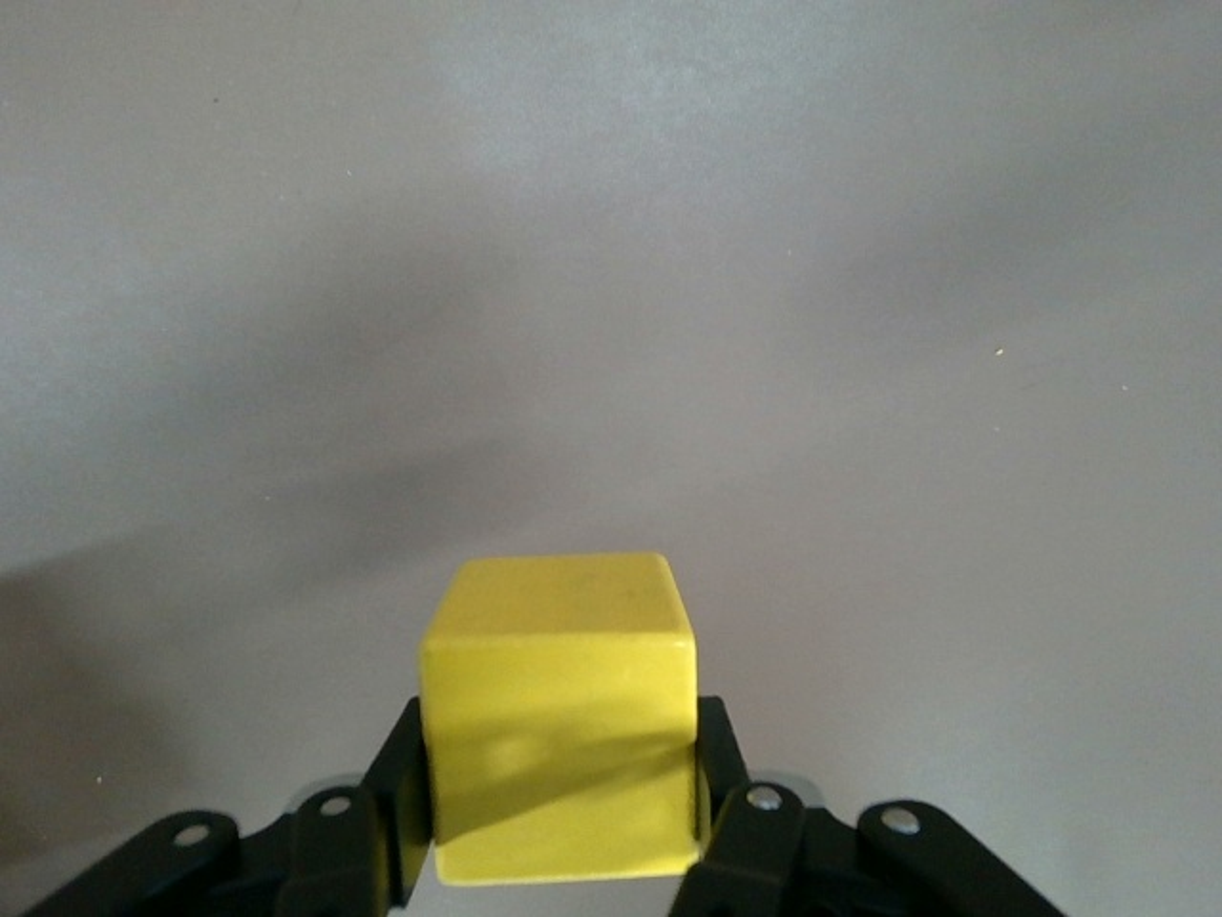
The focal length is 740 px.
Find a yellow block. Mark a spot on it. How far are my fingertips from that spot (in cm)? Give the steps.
Where the fingertips would meet: pixel (567, 730), depth ≈ 16.4 cm
Yellow block: pixel (558, 660), depth ≈ 13.4 cm
Forward = object depth - fingertip depth = 13.4 - 16.4 = -3.0 cm
Right of the fingertips ≈ 0.0 cm
Down from the fingertips ≈ -2.4 cm
Straight-line distance = √(forward² + right² + down²) = √((-3.0)² + 0.0² + (-2.4)²) = 3.8 cm
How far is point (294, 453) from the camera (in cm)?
36.9
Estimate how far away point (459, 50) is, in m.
0.31
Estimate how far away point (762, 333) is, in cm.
37.4
